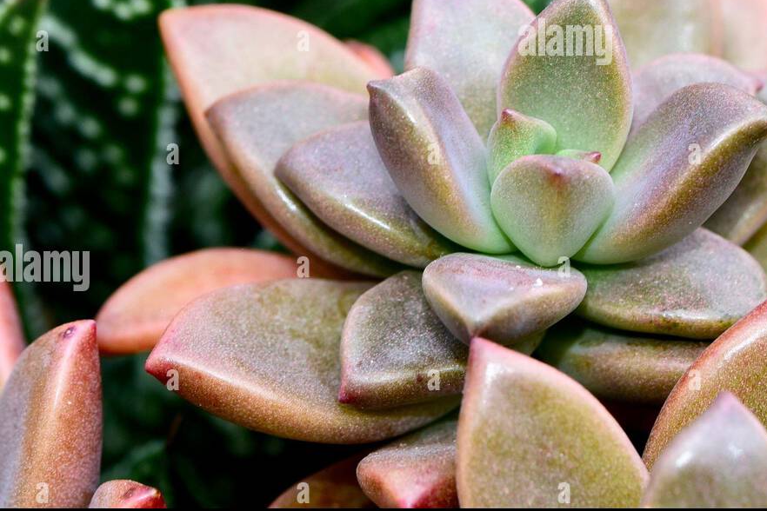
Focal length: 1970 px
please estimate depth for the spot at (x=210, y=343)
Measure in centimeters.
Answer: The camera is 18.3 cm from the spot at (x=210, y=343).
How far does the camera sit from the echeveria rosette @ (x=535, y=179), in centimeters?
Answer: Maybe 18.0 cm.
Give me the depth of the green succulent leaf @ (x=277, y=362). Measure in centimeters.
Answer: 18.6 cm or so.
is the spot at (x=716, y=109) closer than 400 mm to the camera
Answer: yes
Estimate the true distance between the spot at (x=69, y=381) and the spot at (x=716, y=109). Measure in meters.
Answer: About 0.065 m apart.
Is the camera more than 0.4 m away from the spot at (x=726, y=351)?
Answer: no
